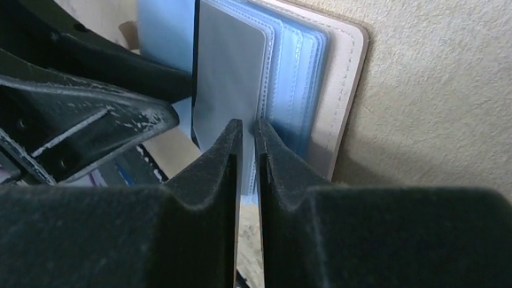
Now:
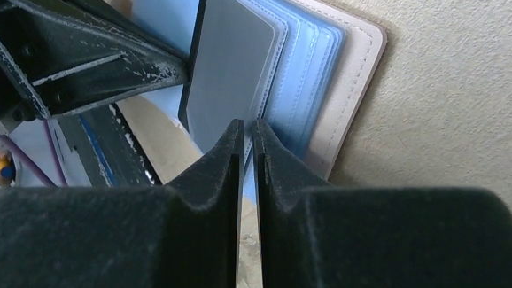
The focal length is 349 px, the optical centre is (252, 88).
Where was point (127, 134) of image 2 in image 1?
[155, 170]
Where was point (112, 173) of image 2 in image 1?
hidden
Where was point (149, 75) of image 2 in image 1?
moved
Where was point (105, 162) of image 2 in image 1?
hidden
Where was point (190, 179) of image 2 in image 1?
on the gripper
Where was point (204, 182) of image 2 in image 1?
on the gripper
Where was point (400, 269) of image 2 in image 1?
on the gripper
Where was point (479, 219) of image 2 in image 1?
on the gripper
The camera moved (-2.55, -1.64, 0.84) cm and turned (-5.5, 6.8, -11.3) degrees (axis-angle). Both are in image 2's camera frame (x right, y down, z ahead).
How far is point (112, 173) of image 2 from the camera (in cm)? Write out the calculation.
Match in image 1: hidden, so can't triangulate
Depth by eye: about 31.1 cm
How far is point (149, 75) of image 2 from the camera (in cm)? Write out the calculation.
Match in image 1: it moved, so can't triangulate
Depth by eye: about 18.4 cm
